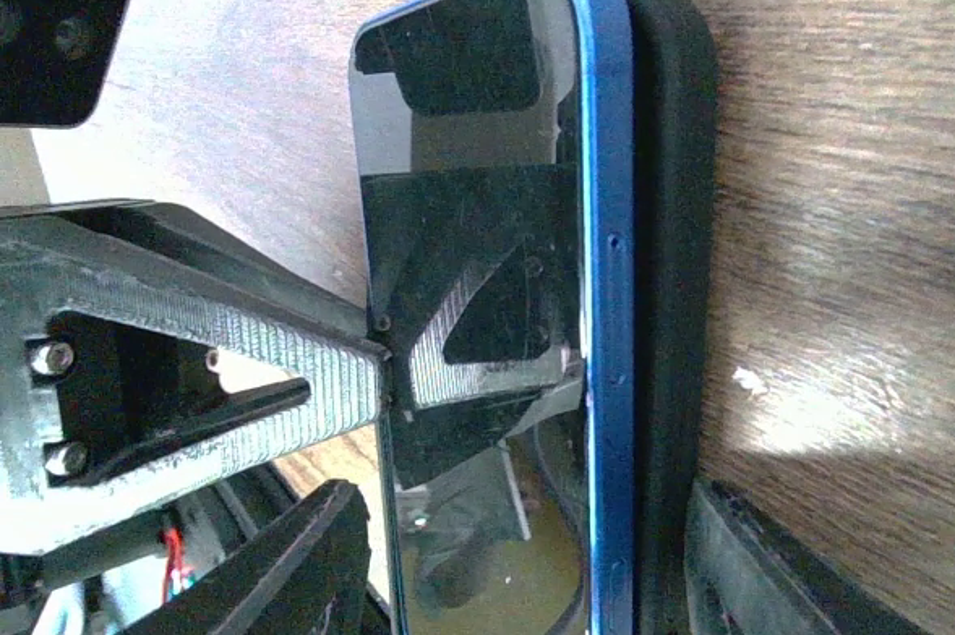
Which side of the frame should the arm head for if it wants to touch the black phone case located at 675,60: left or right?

right

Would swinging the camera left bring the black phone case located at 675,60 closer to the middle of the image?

no

